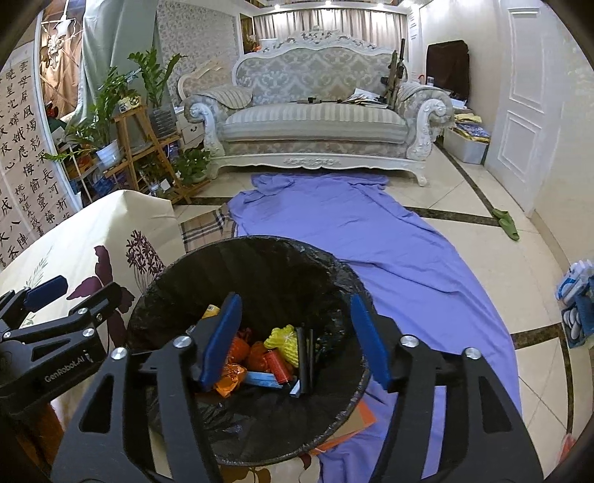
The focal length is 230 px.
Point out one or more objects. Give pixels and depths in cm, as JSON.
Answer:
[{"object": "trash bin", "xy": [333, 267], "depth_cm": 24.9}]

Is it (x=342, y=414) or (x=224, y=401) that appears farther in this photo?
(x=224, y=401)

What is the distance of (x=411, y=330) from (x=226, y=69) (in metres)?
4.342

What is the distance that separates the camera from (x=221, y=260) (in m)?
0.299

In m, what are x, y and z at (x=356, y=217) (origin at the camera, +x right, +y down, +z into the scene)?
(0.317, -0.120, 1.184)

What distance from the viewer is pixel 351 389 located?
16.3cm

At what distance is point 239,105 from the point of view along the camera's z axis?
1.561 meters

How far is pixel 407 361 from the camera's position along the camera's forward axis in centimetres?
6.3

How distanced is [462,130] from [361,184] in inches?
58.08

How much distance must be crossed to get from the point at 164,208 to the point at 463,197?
175.3 cm

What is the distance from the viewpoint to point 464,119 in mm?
1661

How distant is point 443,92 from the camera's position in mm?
1030

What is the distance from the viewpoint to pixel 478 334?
618mm

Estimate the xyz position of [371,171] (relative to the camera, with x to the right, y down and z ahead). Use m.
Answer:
(0.530, -0.488, 1.528)

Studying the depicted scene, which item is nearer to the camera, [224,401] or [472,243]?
[224,401]

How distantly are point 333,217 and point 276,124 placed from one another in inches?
28.20

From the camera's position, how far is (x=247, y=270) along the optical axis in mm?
307

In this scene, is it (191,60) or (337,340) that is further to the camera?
(191,60)
